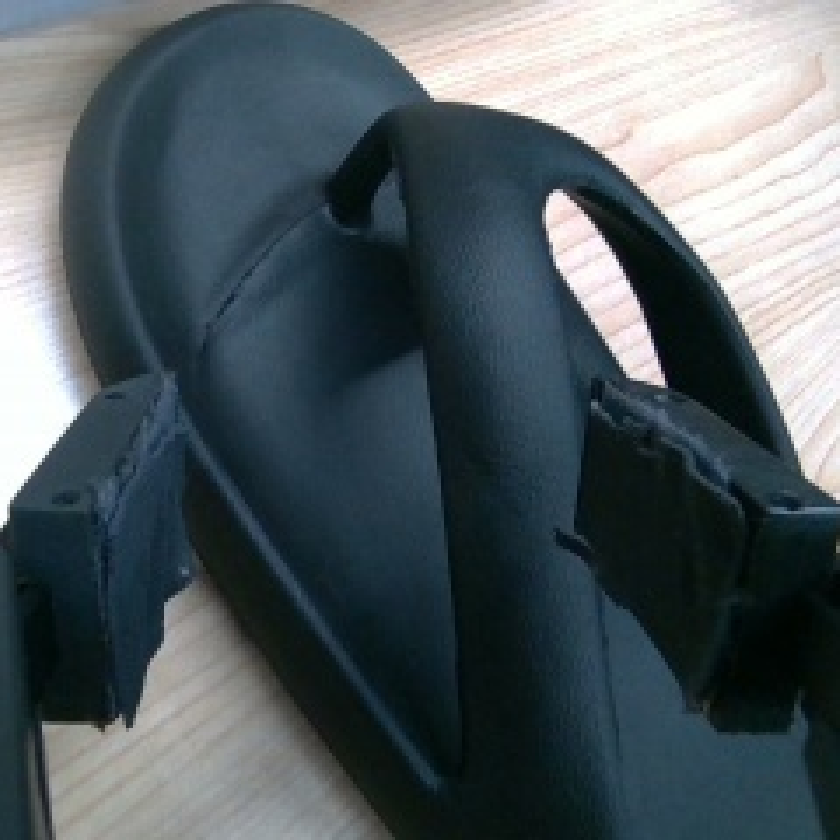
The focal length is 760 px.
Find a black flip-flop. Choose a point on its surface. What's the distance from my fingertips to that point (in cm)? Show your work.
Where the fingertips would meet: pixel (376, 433), depth ≈ 11.2 cm
Black flip-flop: pixel (351, 306), depth ≈ 17.1 cm
Forward = object depth - fingertip depth = 17.1 - 11.2 = 5.9 cm
Right of the fingertips ≈ 0.0 cm
Down from the fingertips ≈ -2.8 cm
Distance = sqrt(forward^2 + right^2 + down^2) = sqrt(5.9^2 + 0.0^2 + (-2.8)^2) = 6.5 cm
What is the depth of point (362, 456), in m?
0.160
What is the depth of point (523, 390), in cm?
12.7
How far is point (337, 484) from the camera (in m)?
0.155
